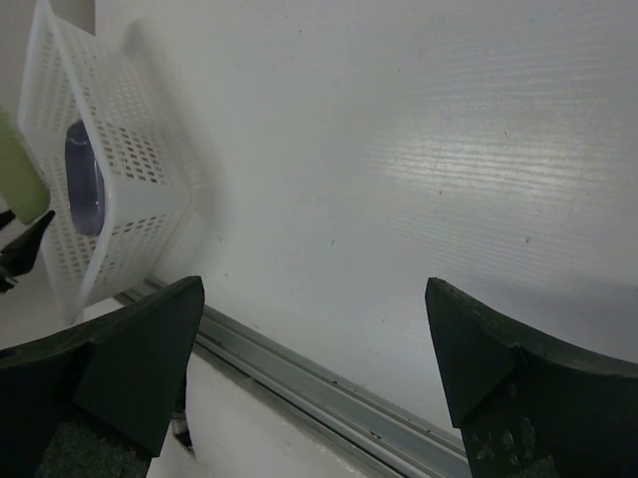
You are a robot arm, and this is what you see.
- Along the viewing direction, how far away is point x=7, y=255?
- 43.3 centimetres
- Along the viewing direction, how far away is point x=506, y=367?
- 8.1 centimetres
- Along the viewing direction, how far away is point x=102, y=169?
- 36.4 centimetres
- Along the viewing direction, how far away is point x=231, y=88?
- 39.3 centimetres
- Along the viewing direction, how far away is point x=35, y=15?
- 49.2 centimetres
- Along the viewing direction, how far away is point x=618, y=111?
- 18.5 centimetres
